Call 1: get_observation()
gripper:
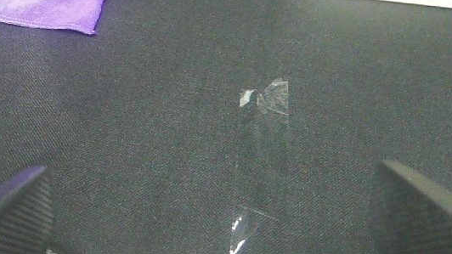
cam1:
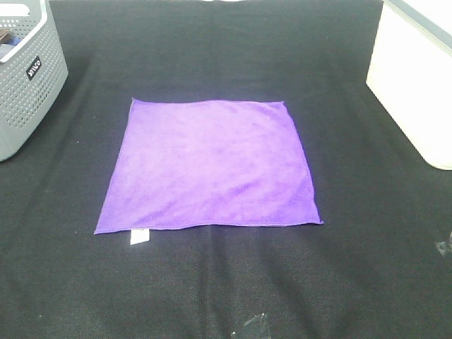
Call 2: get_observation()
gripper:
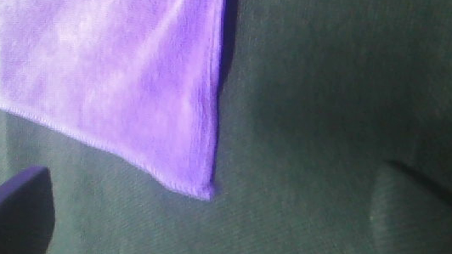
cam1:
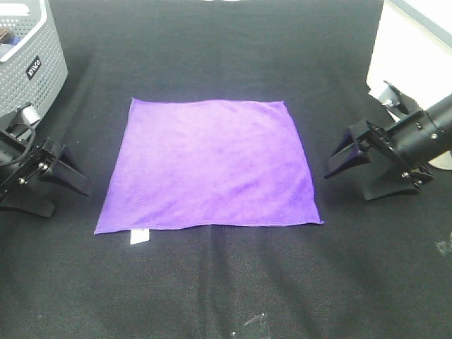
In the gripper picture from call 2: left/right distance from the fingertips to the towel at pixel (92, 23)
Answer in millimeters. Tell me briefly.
Looks like 60 millimetres to the left.
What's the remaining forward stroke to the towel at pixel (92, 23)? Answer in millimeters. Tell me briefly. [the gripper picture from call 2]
Close to 122 millimetres.
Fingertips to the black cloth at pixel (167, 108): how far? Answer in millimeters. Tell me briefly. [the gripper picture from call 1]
roughly 251 millimetres
